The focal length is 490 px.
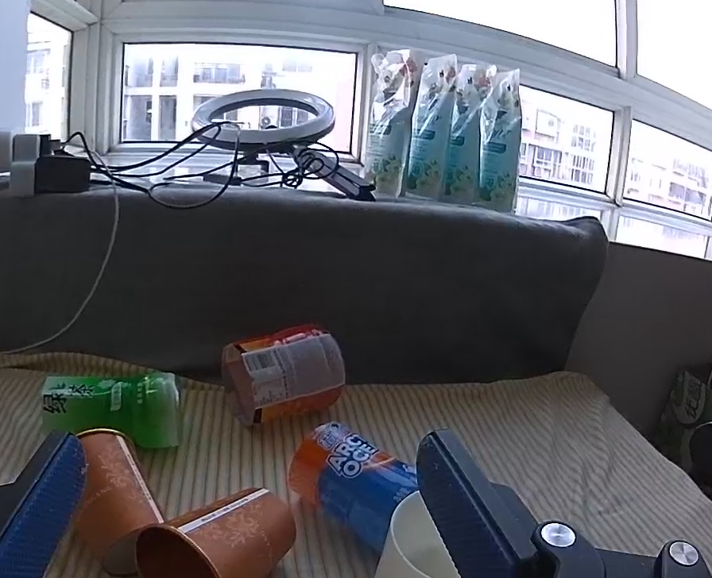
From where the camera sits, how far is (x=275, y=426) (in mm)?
444

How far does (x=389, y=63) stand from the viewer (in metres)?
0.696

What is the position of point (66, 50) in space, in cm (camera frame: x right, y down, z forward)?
(-68.9, -61.6, 96.1)

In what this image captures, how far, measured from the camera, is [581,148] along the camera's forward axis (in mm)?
1460

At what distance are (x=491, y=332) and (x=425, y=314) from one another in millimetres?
99

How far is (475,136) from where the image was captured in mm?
731

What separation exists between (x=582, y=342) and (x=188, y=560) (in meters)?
0.605

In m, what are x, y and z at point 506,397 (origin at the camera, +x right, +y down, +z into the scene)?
(0.177, 0.121, 0.538)

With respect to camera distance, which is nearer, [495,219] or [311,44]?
[495,219]

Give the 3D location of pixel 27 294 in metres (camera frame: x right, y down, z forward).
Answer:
(-0.371, 0.004, 0.468)

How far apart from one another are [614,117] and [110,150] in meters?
1.577

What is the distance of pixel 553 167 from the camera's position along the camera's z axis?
1.466 meters

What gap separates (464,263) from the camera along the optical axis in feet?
1.902

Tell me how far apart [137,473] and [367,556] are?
0.169 meters

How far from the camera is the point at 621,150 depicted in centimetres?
144.6

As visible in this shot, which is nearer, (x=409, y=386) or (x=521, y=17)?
(x=409, y=386)

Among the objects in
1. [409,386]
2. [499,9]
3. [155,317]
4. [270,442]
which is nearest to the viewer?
[270,442]

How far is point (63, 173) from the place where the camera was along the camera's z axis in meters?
0.465

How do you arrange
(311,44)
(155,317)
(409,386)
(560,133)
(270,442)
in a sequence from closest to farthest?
(270,442), (155,317), (409,386), (311,44), (560,133)

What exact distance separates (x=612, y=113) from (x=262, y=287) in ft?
4.829

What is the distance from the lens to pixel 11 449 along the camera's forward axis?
0.326m

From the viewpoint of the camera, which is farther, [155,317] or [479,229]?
[479,229]

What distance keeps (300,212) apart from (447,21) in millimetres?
1030
